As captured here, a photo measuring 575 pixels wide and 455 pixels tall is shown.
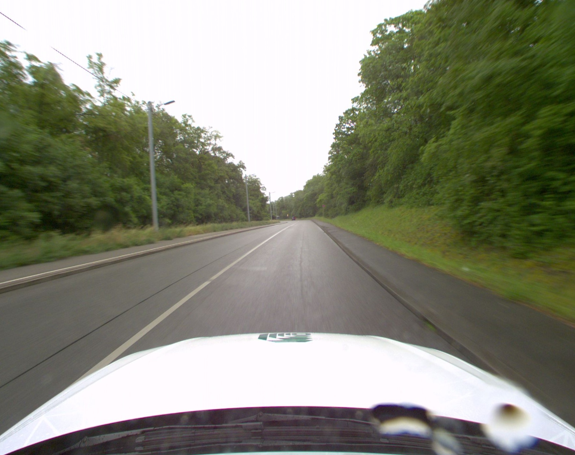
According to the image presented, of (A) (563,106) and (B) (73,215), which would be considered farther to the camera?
(B) (73,215)

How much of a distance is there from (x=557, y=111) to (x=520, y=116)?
62.2 inches

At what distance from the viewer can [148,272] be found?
853 centimetres

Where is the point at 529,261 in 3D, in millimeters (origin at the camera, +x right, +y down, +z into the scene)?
(5517, 759, 7524)

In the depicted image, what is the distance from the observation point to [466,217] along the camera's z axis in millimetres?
10552

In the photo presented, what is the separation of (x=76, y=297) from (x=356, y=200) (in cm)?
4467

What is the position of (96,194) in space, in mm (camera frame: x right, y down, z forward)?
(-11466, -1958, 18842)

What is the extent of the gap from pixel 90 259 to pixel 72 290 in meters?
4.93

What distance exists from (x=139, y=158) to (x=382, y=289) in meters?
28.4

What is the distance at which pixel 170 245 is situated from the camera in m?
15.3

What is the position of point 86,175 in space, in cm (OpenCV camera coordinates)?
(-1089, -277, 1692)

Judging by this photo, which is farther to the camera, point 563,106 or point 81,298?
point 563,106

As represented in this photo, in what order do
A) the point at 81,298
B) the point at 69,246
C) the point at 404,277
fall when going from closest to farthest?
the point at 81,298 → the point at 404,277 → the point at 69,246

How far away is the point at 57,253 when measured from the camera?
424 inches

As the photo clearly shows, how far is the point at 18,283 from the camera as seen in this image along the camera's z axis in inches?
271

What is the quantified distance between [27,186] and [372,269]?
15523 mm

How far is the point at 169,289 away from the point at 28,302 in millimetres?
2357

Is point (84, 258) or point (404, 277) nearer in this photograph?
point (404, 277)

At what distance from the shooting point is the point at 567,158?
25.3 ft

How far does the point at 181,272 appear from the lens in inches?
334

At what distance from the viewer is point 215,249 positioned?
45.1 feet

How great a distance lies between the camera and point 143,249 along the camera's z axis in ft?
45.2

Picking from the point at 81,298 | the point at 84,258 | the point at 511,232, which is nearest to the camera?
the point at 81,298
